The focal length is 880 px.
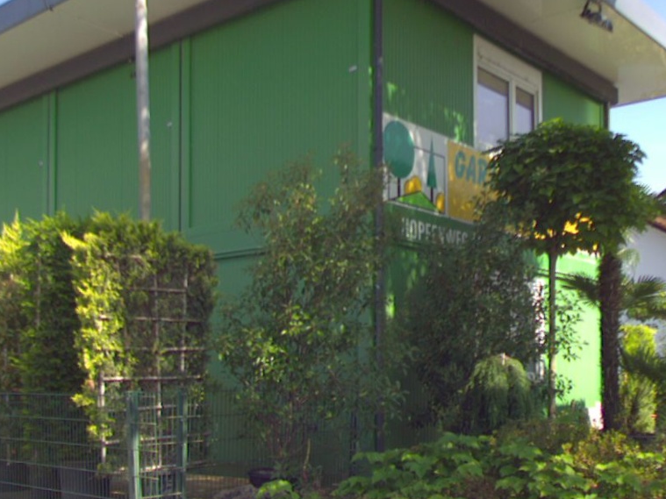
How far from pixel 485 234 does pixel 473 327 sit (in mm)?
983

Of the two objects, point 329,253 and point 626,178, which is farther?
point 626,178

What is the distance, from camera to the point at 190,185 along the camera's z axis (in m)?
11.0

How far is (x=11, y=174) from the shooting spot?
1382 centimetres

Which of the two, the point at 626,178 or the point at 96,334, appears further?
the point at 626,178

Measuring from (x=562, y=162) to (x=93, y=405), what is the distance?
18.0 feet

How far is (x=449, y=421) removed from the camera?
845 cm

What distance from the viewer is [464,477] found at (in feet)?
19.4

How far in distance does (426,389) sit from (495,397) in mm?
2096

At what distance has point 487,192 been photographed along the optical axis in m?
11.0

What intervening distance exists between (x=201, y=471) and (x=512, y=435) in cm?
274

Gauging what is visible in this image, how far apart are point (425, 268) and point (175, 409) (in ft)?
11.8

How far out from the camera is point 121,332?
7041 mm

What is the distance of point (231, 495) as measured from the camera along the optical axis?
852 cm

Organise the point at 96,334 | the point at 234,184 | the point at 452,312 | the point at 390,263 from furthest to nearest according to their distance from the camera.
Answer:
1. the point at 234,184
2. the point at 452,312
3. the point at 390,263
4. the point at 96,334

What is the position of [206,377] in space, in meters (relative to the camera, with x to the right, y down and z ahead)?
(-1.13, 1.11, 7.71)

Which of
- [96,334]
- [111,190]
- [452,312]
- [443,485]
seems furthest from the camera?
[111,190]

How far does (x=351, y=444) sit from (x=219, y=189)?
4.34 metres

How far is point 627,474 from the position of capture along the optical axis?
210 inches

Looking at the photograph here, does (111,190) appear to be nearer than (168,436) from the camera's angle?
No

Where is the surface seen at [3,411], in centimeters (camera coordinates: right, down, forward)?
(-308, 147, 799)

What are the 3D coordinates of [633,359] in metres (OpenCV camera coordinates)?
(3.59, 1.30, 10.50)

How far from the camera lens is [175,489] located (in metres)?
7.15
